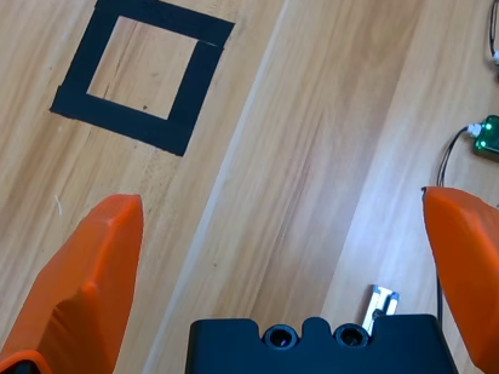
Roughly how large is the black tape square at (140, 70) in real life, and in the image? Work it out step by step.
Actual size ≈ 10.0 cm
Edge pixels: (118, 132), (165, 2)
Size in the image = √((165 - 118)² + (132 - 2)²) = 138 px
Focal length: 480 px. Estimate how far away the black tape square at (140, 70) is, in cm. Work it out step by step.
Depth = focal length × actual size / size in the image = 480 × 10.0 / 138 = 34.8 cm
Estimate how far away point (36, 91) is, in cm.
33.7
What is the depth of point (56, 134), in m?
0.33
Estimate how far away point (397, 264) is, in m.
0.29
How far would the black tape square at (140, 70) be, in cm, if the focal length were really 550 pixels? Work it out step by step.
Depth = focal length × actual size / size in the image = 550 × 10.0 / 138 = 39.9 cm
